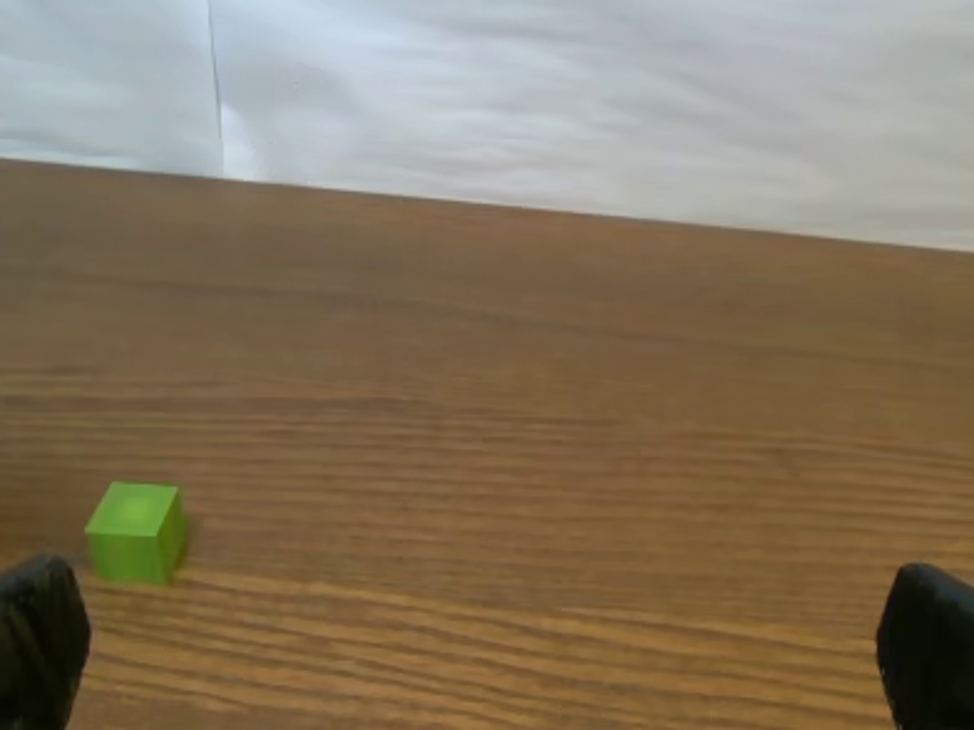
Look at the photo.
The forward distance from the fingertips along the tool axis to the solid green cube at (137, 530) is 0.155 meters.
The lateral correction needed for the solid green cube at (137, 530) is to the left.
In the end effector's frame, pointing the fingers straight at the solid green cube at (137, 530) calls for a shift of 0.128 meters left and 0.123 meters down.
